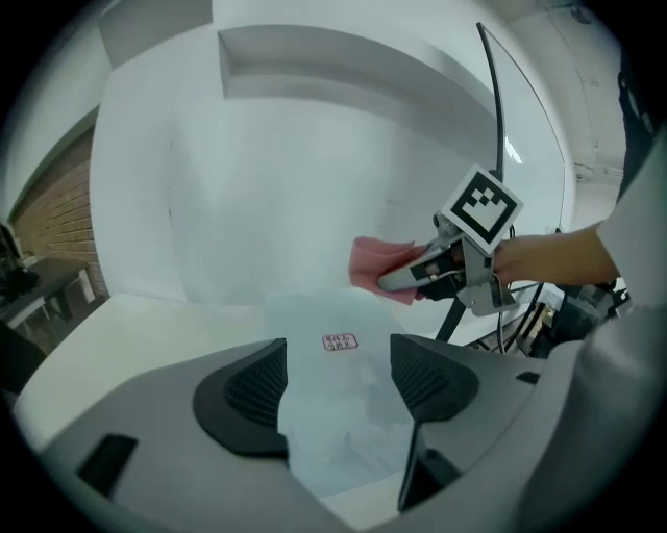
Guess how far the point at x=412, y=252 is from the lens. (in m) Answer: Approximately 0.200 metres.
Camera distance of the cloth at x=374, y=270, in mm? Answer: Approximately 214 millimetres.
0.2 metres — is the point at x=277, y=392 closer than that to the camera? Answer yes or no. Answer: Yes.
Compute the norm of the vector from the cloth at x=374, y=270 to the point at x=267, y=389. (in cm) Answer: Approximately 18.3 centimetres.
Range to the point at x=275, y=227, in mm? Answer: Approximately 471 millimetres.
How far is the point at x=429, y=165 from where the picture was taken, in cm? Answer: Approximately 49.4 centimetres.
